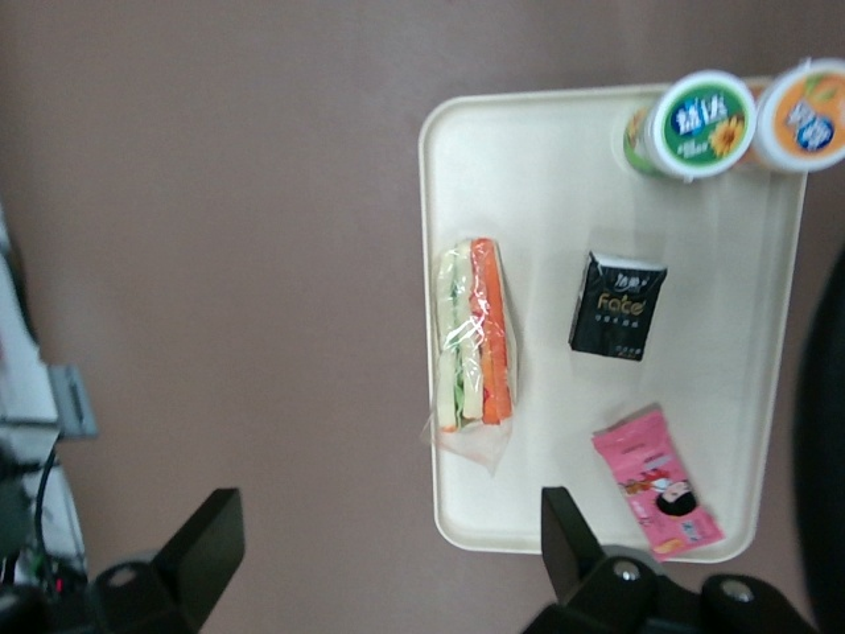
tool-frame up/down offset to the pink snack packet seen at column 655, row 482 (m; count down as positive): +0.10
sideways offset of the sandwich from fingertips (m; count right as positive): +0.04
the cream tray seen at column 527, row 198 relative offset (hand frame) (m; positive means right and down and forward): +0.08, -0.11, +0.24
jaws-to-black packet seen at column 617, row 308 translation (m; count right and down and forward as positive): +0.14, -0.03, +0.22
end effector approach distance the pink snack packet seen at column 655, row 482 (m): 0.22
